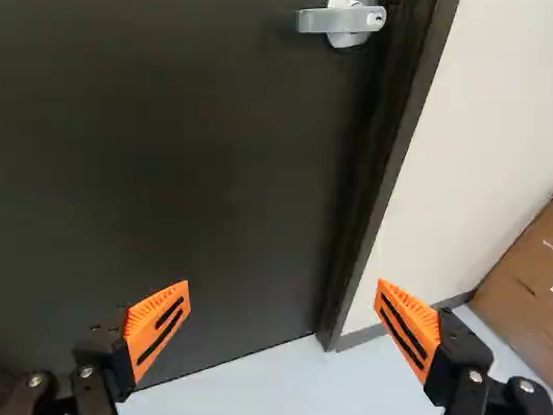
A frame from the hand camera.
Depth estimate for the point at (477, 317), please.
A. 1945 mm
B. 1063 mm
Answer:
B
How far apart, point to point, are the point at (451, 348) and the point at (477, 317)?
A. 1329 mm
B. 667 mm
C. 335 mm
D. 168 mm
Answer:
A
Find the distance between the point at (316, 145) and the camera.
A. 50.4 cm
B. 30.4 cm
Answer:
A
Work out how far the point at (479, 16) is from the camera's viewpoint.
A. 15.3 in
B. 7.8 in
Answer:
A
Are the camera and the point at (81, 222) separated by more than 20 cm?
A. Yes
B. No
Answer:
A
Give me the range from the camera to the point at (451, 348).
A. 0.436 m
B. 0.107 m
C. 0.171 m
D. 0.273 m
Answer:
B
